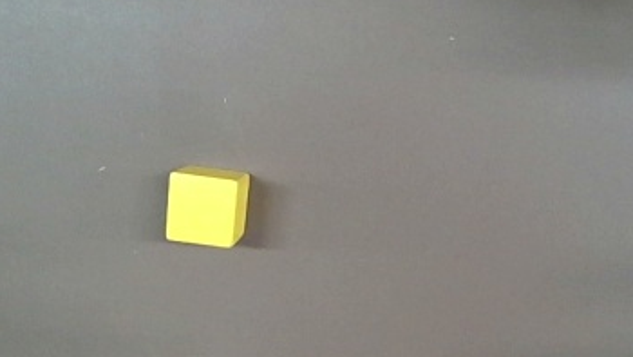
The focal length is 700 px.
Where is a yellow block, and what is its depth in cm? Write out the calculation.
Pixel: (205, 196)
Edges: (169, 203), (244, 210)
Size in the image = √((244 − 169)² + (210 − 203)²) = 75 px
True size ≈ 5.3 cm
Depth = focal length × true size / size in the image = 700 × 5.3 / 75 = 49.5 cm
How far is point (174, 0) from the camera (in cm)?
51.2
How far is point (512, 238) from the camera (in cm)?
53.9
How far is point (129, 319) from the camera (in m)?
0.573
